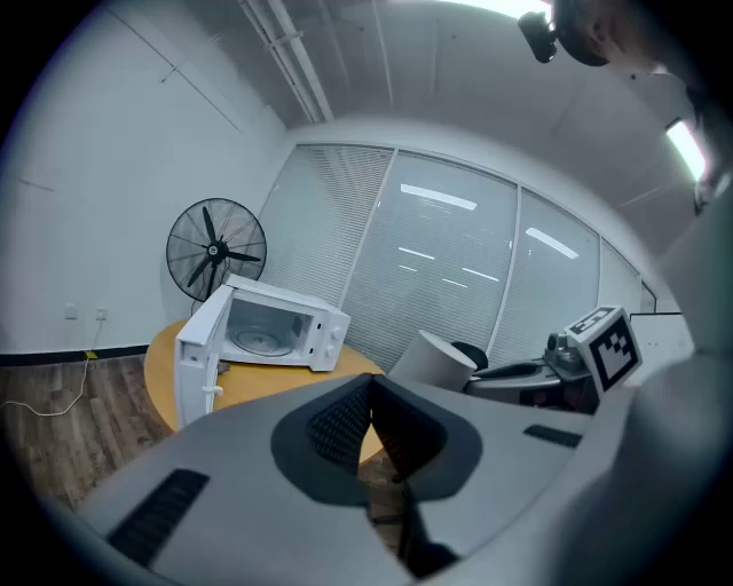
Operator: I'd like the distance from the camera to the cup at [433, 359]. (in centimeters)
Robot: ~16.4cm.
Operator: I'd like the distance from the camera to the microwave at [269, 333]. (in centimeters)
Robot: ~70.8cm.
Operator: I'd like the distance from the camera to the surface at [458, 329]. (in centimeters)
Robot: ~107.8cm.
